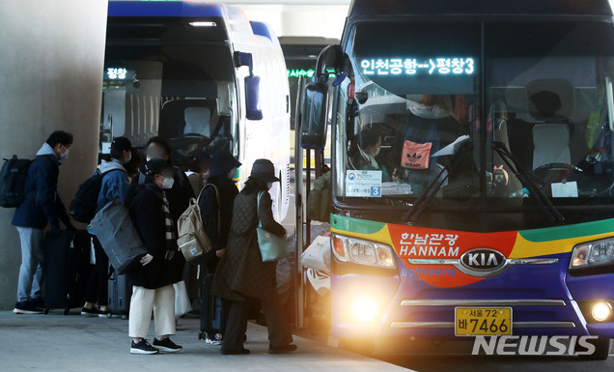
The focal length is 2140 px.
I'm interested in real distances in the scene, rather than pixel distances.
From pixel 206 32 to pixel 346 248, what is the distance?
12431 mm

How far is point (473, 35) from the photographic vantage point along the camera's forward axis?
54.1 ft

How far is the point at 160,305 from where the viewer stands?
56.8 ft

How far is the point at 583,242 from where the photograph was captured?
51.9 feet

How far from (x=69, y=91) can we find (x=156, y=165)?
6432 mm

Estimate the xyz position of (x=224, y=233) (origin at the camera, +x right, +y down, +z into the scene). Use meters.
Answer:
(-0.70, 0.40, 18.20)

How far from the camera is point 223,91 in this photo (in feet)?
92.4

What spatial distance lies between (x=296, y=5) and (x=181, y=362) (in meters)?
44.5

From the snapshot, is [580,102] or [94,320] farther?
[94,320]

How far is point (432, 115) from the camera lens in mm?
16312

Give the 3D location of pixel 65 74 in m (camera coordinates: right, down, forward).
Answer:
(-2.62, -1.20, 23.22)

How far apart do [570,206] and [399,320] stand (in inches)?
60.3

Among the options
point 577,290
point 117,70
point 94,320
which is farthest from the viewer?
point 117,70

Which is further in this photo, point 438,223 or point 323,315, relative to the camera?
point 323,315

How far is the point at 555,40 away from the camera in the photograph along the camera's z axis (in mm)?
16484

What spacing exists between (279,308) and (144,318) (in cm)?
118

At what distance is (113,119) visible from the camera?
2839 cm

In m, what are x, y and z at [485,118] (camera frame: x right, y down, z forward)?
(1.35, -0.51, 16.19)

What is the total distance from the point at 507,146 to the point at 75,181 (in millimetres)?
8734

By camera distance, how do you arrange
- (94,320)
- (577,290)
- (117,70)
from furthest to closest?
(117,70) → (94,320) → (577,290)

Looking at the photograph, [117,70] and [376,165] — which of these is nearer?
[376,165]

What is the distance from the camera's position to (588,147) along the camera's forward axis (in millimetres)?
16280

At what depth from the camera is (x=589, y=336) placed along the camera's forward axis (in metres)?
15.9
